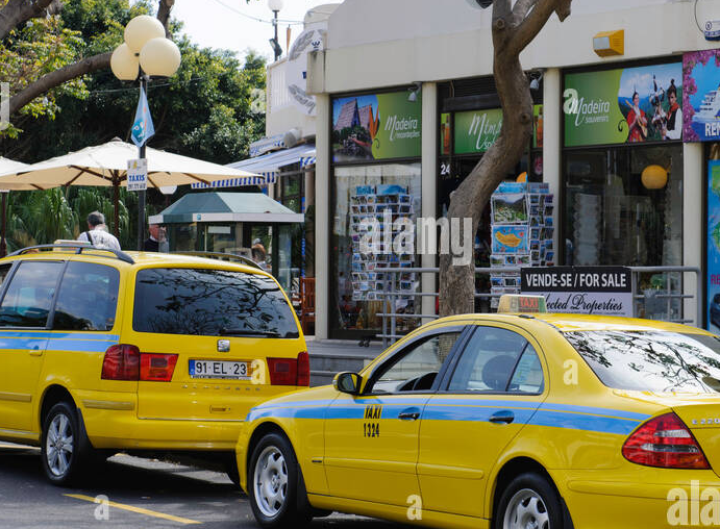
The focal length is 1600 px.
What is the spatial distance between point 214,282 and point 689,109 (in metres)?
9.37

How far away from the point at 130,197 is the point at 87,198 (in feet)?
9.38

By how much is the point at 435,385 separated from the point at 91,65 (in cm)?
1243

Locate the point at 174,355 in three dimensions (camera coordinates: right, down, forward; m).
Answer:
(-1.38, 0.68, 11.95)

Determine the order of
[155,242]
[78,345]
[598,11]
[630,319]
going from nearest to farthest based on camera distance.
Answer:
1. [630,319]
2. [78,345]
3. [598,11]
4. [155,242]

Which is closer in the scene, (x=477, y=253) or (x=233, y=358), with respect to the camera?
(x=233, y=358)

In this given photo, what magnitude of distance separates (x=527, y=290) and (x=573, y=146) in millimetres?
8615

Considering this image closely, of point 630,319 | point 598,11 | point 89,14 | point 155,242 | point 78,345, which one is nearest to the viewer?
point 630,319

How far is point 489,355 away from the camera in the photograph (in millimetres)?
9247

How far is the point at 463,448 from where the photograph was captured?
900cm

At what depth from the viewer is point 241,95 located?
4832 centimetres

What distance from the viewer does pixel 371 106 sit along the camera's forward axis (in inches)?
961

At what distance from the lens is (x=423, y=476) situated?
9.25m

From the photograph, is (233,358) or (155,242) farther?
(155,242)

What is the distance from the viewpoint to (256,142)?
39.0m

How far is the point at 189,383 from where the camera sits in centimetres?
1196

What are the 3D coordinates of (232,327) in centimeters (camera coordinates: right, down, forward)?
(-98, 48, 1232)

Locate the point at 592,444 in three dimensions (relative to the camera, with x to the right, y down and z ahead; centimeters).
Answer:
(120, 93, 819)

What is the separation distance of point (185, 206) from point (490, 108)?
494cm

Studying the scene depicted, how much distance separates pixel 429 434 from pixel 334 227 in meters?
15.6

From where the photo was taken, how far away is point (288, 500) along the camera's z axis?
1032cm

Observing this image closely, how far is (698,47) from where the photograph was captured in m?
19.8

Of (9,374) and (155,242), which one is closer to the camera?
(9,374)
